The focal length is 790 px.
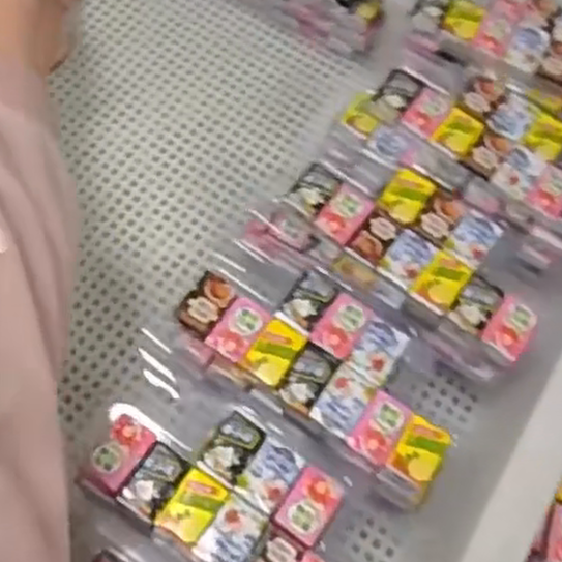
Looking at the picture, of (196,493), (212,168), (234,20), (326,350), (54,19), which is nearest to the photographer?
(196,493)

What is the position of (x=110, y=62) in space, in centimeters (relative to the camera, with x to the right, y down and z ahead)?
(-9.4, -12.1, 42.9)

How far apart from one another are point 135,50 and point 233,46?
55mm

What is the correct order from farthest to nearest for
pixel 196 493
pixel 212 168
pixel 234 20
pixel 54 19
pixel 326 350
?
pixel 234 20 > pixel 212 168 > pixel 54 19 > pixel 326 350 > pixel 196 493

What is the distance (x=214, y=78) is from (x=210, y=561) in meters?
0.259

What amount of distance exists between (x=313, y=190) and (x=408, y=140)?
2.35 inches

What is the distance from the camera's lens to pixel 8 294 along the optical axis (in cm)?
23.2

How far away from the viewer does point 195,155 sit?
41.0cm

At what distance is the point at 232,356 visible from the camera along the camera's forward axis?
318mm

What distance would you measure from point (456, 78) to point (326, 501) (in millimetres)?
228

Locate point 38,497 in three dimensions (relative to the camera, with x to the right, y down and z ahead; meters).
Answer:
(-0.065, 0.058, 0.210)

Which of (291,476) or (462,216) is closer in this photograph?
(291,476)

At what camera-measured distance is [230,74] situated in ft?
1.430

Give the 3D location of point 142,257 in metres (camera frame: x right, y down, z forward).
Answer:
(-0.068, -0.012, 0.383)

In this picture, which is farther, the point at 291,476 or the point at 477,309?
the point at 477,309

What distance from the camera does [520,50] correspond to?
40.1cm

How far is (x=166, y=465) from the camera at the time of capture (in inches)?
11.66

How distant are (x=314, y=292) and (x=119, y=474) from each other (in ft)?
0.352

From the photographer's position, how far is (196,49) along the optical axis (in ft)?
1.443

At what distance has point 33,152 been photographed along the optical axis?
26.7 centimetres

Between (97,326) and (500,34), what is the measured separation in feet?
0.810

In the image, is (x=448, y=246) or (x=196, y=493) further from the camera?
(x=448, y=246)

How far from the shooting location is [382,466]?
1.007 ft
